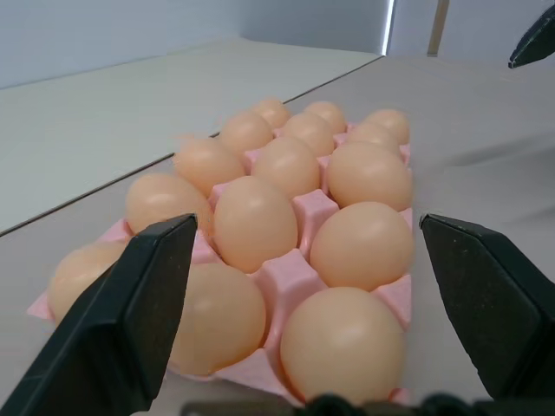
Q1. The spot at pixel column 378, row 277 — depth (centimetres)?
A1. It's 13.3 cm away.

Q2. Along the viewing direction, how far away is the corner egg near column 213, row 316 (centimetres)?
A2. 10.8 cm from the camera.

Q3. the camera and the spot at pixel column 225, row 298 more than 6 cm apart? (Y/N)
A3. Y

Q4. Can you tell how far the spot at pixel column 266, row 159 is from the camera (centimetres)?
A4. It's 18.7 cm away.

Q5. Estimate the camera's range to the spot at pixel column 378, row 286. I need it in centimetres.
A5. Its depth is about 13.4 cm.

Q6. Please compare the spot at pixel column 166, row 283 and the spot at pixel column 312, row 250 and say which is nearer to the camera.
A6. That's the spot at pixel column 166, row 283.

